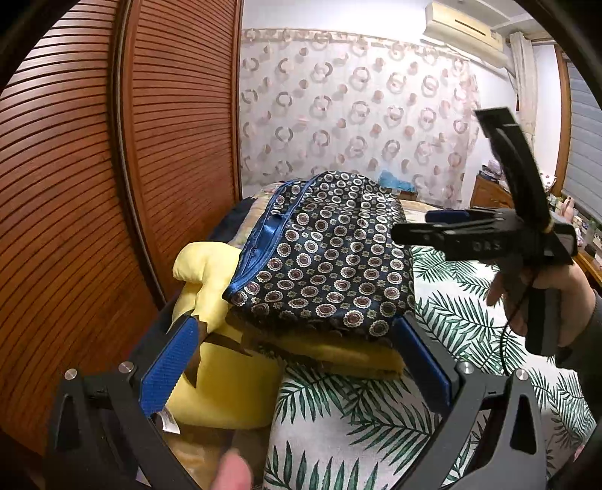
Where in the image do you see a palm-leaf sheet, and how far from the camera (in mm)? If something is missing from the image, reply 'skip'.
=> (451, 331), 237mm
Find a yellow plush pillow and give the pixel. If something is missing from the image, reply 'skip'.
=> (226, 369)
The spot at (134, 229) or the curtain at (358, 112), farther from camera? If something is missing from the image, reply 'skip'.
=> The curtain at (358, 112)
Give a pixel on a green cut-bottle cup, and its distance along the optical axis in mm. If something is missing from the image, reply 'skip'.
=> skip
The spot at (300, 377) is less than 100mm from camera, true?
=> No
